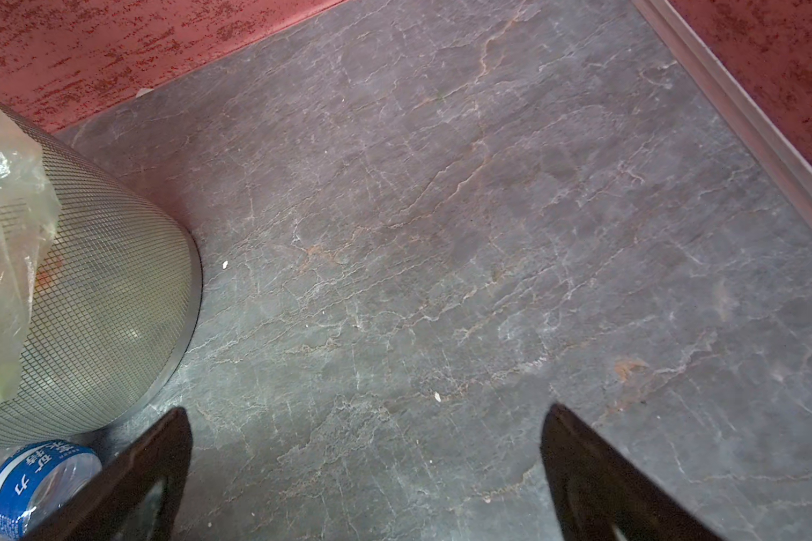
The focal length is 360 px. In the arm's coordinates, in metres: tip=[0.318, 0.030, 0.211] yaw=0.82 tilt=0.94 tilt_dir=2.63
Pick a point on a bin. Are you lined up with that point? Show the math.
Bin: at (93, 299)
Where the gripper would land if it went straight down: (443, 409)
Gap right in the image: about -0.229 m
Gap up in the image: about 0.069 m
Image right, in the arm's axes = (cos(yaw), sin(yaw)) = (cos(0.82), sin(0.82)) = (0.682, 0.731)
Image up, in the arm's axes = (-sin(yaw), cos(yaw)) = (-0.731, 0.682)
Move = gap right * image right + gap up * image up = -0.229 * (0.682, 0.731) + 0.069 * (-0.731, 0.682) = (-0.207, -0.120) m
Target = tip + move = (0.318, 0.030) + (-0.207, -0.120) = (0.111, -0.090) m
Length of the move = sqrt((-0.207)^2 + (-0.120)^2) = 0.239 m
Lined up (within 0.02 m)? 0.239 >= 0.02, so no
